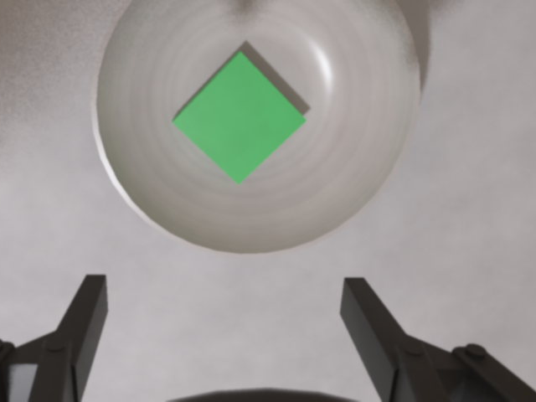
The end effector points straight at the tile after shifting 1.6 cm to the right and 2.5 cm up.
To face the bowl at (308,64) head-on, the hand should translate 5.7 cm to the right and 5.5 cm up.
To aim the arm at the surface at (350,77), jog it 8.1 cm to the right and 4.8 cm up.
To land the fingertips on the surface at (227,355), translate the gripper 1.5 cm to the right, 16.0 cm down and 17.9 cm forward.
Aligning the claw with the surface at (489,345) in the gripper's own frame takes 21.1 cm to the right and 15.1 cm down.
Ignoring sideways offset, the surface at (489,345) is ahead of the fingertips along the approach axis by 18.0 cm.
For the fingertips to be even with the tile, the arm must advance 15.9 cm.
